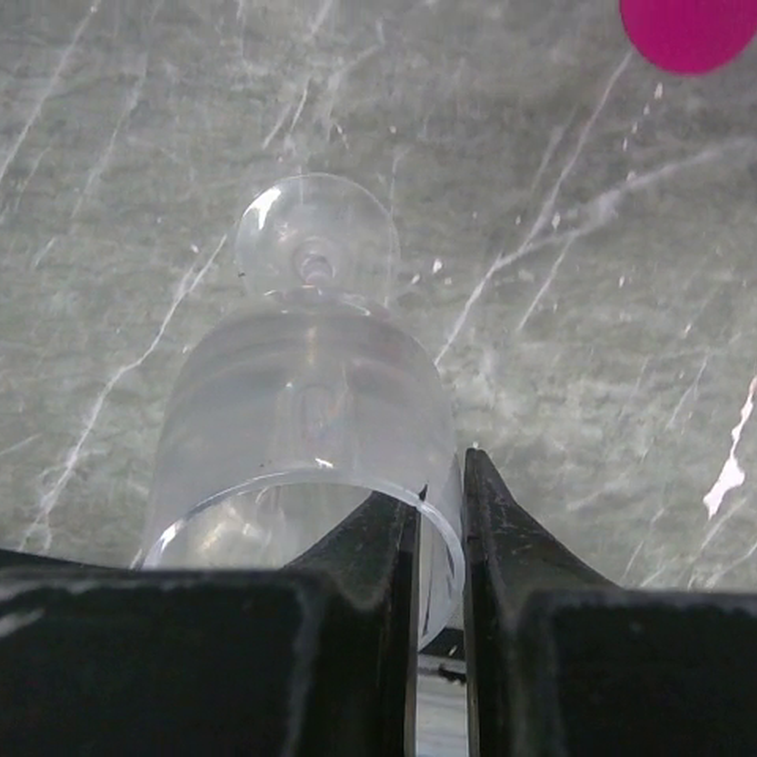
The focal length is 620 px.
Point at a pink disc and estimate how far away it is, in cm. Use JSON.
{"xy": [683, 35], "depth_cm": 30.5}
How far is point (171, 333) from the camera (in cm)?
32.7
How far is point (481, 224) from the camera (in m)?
0.323
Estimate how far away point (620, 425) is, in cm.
35.2
